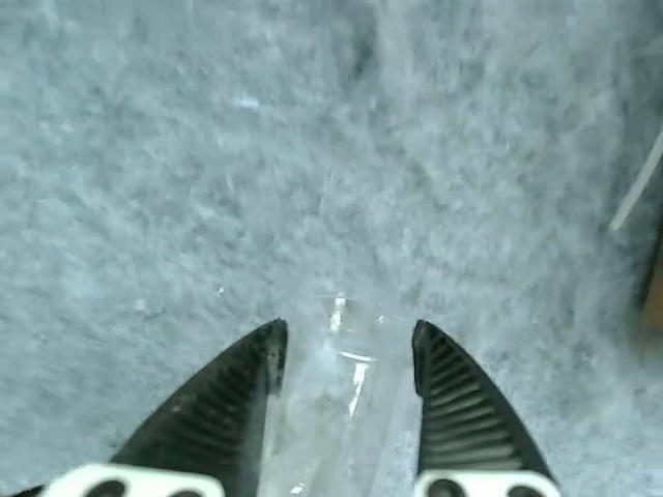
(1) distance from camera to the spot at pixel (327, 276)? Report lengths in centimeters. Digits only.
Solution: 15.5
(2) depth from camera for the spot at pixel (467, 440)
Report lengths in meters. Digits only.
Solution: 0.087
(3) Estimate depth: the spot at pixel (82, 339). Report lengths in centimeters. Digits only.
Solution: 15.1
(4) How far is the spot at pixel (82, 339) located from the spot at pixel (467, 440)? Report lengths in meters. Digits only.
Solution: 0.125
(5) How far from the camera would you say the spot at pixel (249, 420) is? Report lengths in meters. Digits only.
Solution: 0.095
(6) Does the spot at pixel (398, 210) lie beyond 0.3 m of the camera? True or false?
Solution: False.
